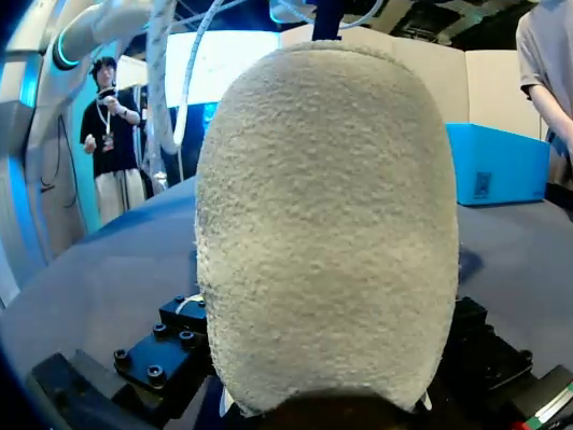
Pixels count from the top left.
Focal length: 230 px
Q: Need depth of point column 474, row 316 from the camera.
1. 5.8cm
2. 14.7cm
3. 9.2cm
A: 1
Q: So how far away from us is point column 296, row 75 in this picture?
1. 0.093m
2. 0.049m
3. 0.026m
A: 2
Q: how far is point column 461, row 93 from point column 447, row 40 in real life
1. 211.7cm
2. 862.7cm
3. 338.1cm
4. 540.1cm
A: 3
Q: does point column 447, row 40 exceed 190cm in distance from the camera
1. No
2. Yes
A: 2
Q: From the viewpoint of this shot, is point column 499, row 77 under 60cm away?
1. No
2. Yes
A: 1
